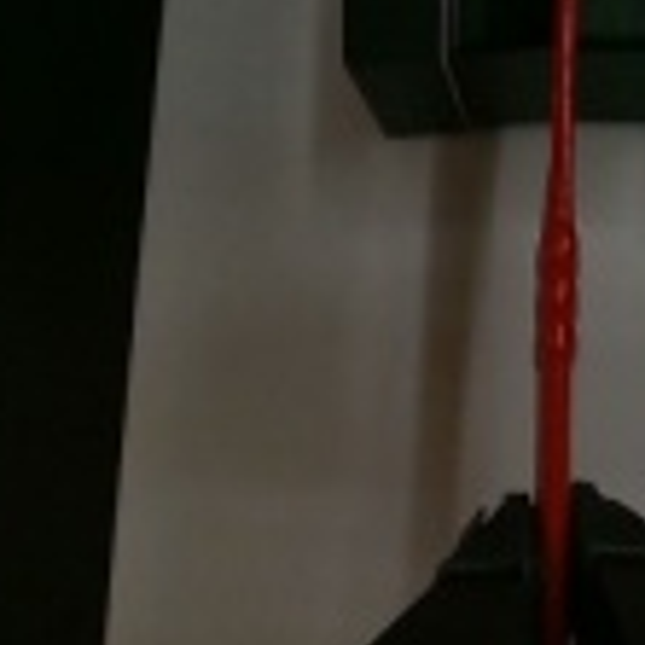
The surface at (485, 380) closer than the surface at (8, 171)?
Answer: Yes
Is the surface at (496, 438) less than 38 centimetres away from where the picture was taken?
Answer: Yes
Depth estimate for the surface at (270, 66), please.
Answer: Somewhere near 22.3 centimetres.
Give the 3D distance separating the surface at (421, 159) and the surface at (485, 380).
Answer: My estimate is 4.1 centimetres.
is the surface at (485, 246) further away than 10 centimetres from cam
Answer: Yes
what is distance of the surface at (421, 159) to the camera
Answer: The depth is 20.9 centimetres.
How far away from the viewer does the surface at (345, 520) sit?
Answer: Somewhere near 20.4 centimetres.
